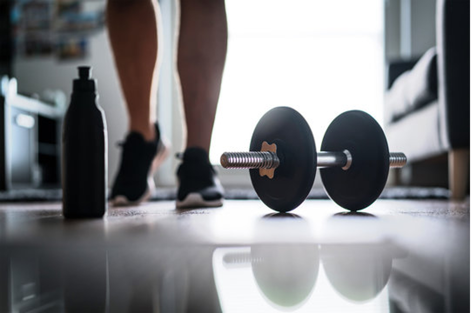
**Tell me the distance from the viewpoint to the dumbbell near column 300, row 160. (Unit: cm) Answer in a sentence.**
Measured from the camera, the dumbbell near column 300, row 160 is 115.2 centimetres away.

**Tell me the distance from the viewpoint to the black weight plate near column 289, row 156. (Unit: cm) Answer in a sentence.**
Measured from the camera, the black weight plate near column 289, row 156 is 118.8 centimetres away.

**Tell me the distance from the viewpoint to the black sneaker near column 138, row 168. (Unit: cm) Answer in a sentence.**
Measured from the camera, the black sneaker near column 138, row 168 is 152.8 centimetres away.

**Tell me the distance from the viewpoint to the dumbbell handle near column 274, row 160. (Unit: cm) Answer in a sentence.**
Measured from the camera, the dumbbell handle near column 274, row 160 is 120.3 centimetres away.

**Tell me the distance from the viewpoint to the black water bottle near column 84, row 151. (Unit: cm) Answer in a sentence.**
Measured from the camera, the black water bottle near column 84, row 151 is 112.5 centimetres away.

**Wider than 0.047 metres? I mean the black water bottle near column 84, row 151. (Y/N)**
Y

